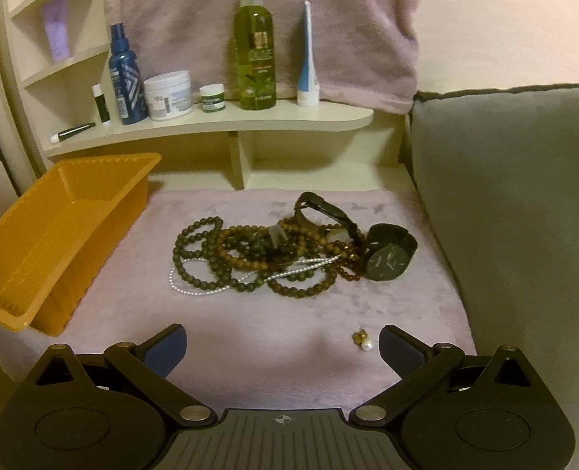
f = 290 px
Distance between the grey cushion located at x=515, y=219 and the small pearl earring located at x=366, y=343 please 16.0 cm.
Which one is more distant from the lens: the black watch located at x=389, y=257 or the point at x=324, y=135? The point at x=324, y=135.
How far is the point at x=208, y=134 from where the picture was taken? 41.2 cm.
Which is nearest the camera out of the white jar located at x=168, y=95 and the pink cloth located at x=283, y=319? The pink cloth.
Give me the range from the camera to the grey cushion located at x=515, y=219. 19.1 cm.
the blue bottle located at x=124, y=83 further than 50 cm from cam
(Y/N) N.
